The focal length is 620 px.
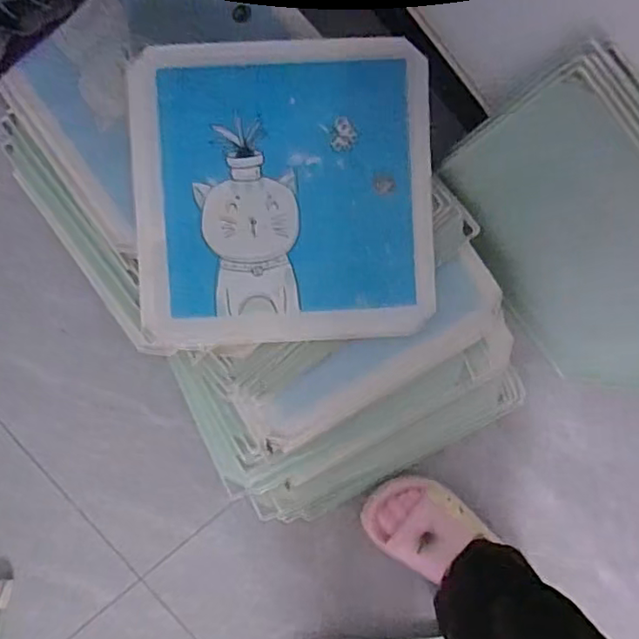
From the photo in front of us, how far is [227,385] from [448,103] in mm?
442

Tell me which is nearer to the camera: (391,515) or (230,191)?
(230,191)

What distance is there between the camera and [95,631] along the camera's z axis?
856mm

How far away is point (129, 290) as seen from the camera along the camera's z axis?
740mm

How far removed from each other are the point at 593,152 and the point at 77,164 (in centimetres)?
61.7

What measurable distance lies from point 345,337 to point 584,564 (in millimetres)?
505

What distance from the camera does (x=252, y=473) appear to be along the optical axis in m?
0.78

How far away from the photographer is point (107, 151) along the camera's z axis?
0.76 metres

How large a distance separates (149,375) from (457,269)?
42.8cm

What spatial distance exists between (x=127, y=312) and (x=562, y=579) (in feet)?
2.33

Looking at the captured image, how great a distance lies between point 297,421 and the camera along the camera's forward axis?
760mm

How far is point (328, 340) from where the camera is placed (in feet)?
2.44

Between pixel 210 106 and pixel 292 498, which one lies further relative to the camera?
pixel 292 498

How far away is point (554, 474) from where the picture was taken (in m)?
0.87

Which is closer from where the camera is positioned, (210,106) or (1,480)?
(210,106)

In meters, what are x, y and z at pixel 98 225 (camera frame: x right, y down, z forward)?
(-0.270, -0.114, 0.756)

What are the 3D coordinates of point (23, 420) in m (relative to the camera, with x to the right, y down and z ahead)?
(-0.394, 0.135, 0.824)

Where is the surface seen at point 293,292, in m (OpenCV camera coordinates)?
(-0.030, -0.033, 0.734)

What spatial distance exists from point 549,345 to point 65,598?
0.74 metres

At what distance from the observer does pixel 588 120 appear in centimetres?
70.0

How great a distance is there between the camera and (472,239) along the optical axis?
76.7 cm
